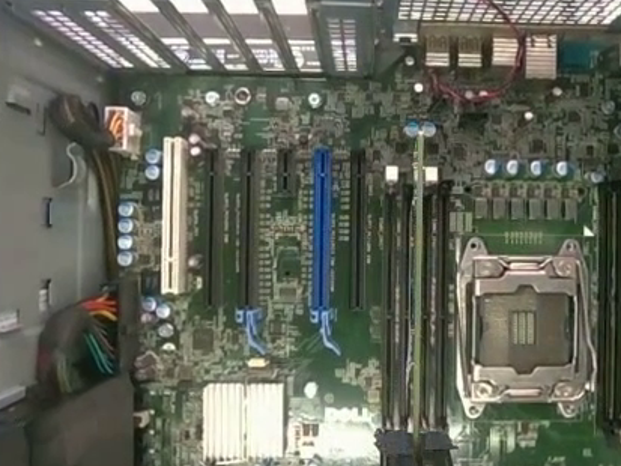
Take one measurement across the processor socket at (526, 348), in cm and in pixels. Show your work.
Actual size ≈ 8.3 cm
Endpoints: (526, 256), (526, 402)
Size in the image = 402 − 256 = 146 px
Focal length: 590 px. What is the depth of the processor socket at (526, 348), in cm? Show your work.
Depth = focal length × actual size / size in the image = 590 × 8.3 / 146 = 33.5 cm
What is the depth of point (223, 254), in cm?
33.5
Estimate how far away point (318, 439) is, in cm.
33.6
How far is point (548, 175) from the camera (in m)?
0.34
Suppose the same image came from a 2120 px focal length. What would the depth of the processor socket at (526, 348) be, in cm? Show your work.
Depth = focal length × actual size / size in the image = 2120 × 8.3 / 146 = 120.5 cm
